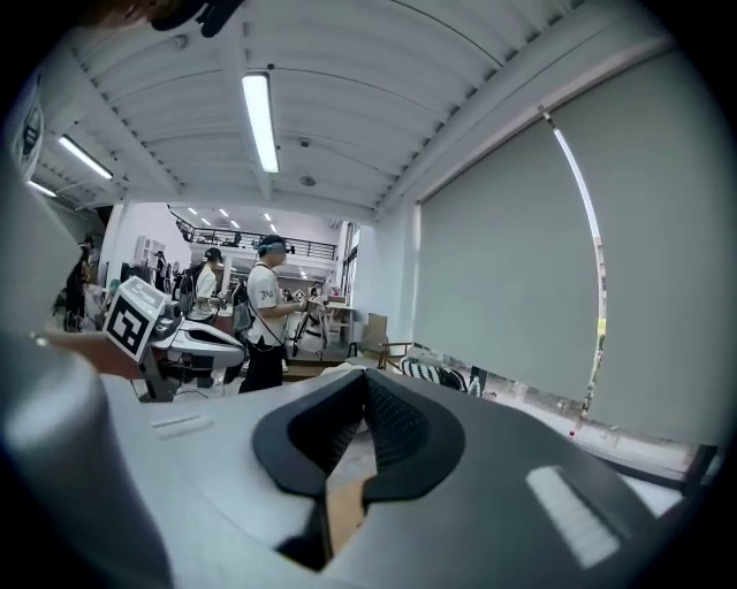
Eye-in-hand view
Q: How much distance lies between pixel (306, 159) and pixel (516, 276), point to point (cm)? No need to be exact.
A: About 252 cm apart.
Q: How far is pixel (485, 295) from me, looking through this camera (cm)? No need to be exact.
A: 117 cm.
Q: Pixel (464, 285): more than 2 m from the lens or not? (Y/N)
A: N.
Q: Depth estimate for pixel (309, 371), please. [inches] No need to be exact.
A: Close to 91 in.
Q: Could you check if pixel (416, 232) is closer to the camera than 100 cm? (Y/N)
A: N.
